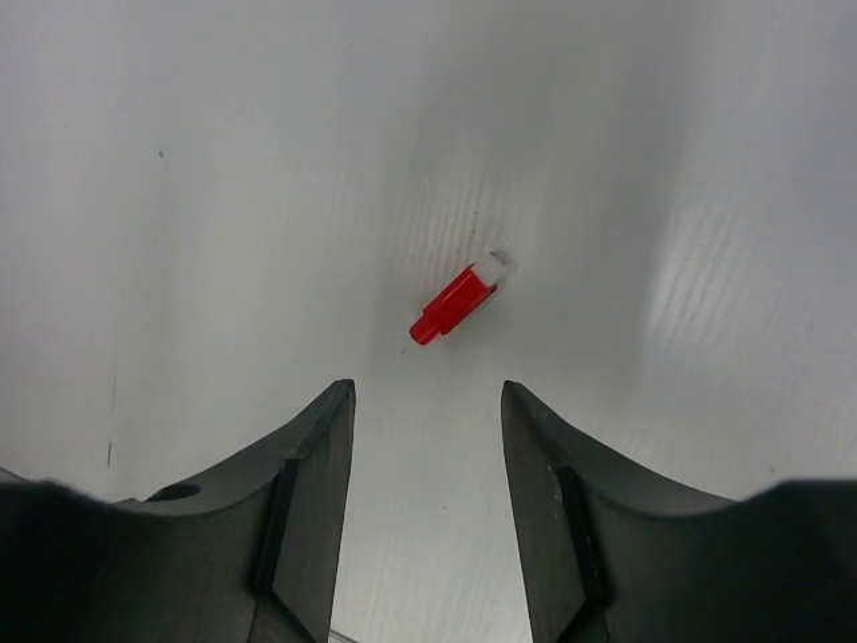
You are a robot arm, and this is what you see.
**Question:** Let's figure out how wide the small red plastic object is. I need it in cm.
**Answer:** 1.1 centimetres.

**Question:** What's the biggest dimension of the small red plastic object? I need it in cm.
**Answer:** 4.0 centimetres.

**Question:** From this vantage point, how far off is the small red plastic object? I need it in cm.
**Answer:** 17.3 centimetres.

